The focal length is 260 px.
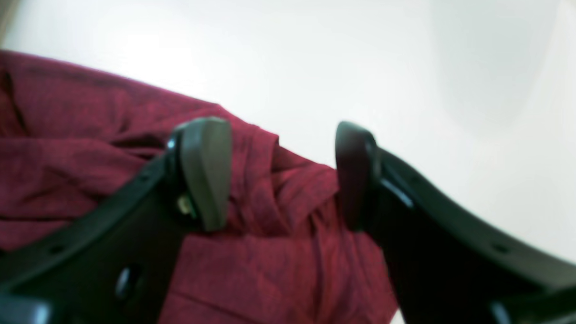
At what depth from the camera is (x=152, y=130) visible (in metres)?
0.175

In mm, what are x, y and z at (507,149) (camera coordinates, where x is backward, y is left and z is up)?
(-231, -191, 11)

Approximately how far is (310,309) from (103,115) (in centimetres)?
19.2

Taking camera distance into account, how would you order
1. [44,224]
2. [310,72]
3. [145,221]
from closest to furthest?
[145,221] < [44,224] < [310,72]

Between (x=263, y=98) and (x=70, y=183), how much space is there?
0.469 ft

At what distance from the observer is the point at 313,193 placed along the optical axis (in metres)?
0.168

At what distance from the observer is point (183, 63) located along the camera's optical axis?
211 mm

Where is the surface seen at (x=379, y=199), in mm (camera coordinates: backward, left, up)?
(-83, -29, -12)

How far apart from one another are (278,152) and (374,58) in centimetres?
13.6

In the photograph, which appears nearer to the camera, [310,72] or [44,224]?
[44,224]

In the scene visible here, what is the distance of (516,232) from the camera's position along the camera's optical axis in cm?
21.0

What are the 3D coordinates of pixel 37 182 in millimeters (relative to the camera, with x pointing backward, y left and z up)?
(-159, 157, -13)

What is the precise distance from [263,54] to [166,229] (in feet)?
0.606

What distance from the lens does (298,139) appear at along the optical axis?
20.6 cm

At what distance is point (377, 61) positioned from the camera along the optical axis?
0.781 feet

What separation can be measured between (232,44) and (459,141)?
212mm

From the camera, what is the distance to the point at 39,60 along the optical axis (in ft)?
0.604

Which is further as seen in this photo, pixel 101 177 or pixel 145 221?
pixel 101 177

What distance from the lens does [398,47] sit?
0.805ft

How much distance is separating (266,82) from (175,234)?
0.161 metres

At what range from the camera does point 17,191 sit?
15.7 centimetres

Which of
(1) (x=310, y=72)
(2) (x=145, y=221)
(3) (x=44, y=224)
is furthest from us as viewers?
(1) (x=310, y=72)

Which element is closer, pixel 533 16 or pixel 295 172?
pixel 295 172
